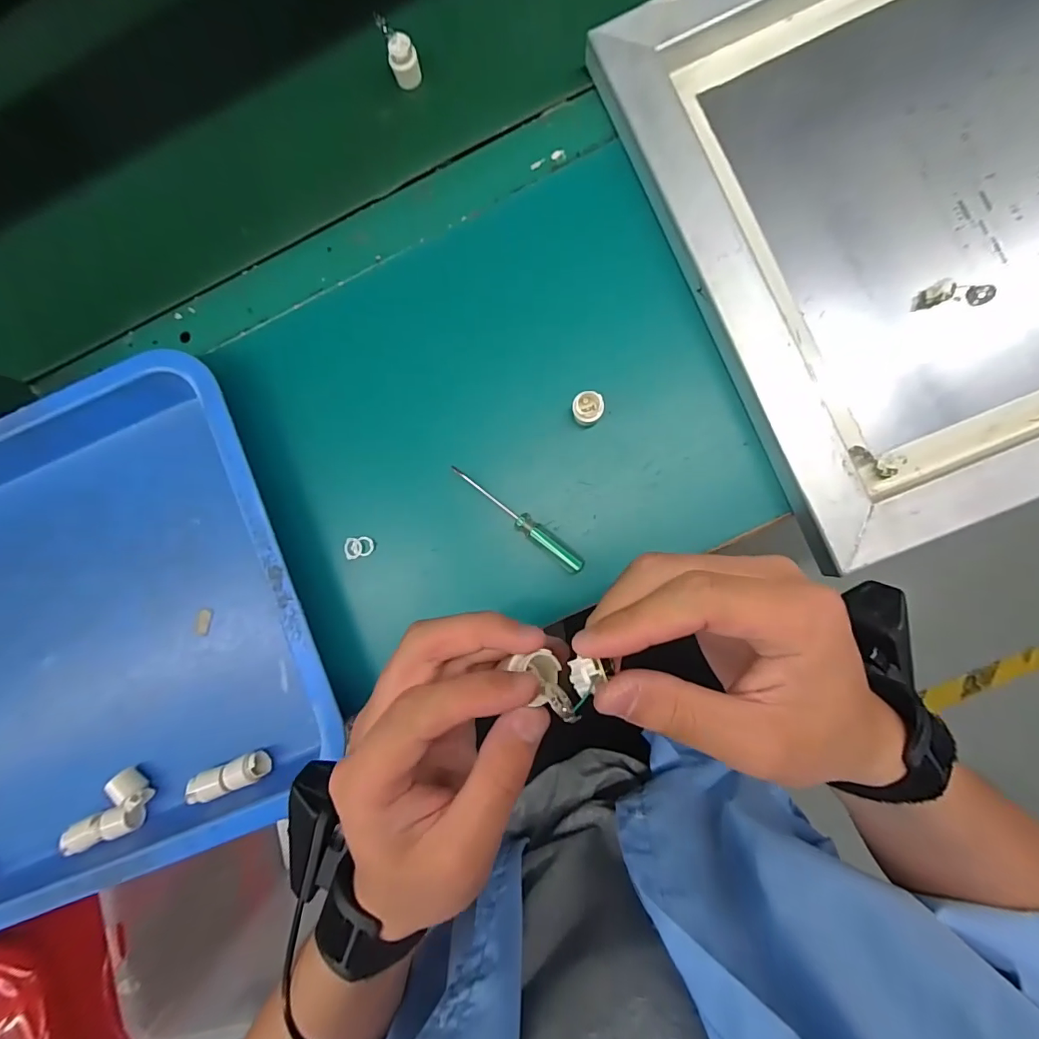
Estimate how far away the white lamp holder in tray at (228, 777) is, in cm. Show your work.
Edge pixels: (184, 796), (272, 760)
Real size across the view ~ 7.0 cm
Apparent size = sqrt((272 - 184)**2 + (796 - 760)**2) = 95 px
Focal length ~ 490 px
Distance = focal length * real size / apparent size = 490 * 7.0 / 95 = 36.1 cm
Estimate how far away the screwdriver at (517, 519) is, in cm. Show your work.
Edge pixels: (456, 467), (581, 570)
Real size across the view ~ 11.8 cm
Apparent size = sqrt((581 - 456)**2 + (570 - 467)**2) = 162 px
Distance = focal length * real size / apparent size = 490 * 11.8 / 162 = 35.7 cm
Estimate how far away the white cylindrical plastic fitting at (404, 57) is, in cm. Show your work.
Edge pixels: (396, 31), (410, 91)
Real size across the view ~ 4.7 cm
Apparent size = sqrt((410 - 396)**2 + (91 - 31)**2) = 62 px
Distance = focal length * real size / apparent size = 490 * 4.7 / 62 = 37.1 cm
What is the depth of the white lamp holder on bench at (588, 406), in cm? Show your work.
Edge pixels: (588, 390), (588, 426)
Real size across the view ~ 2.6 cm
Apparent size = 426 - 390 = 36 px
Distance = focal length * real size / apparent size = 490 * 2.6 / 36 = 35.4 cm
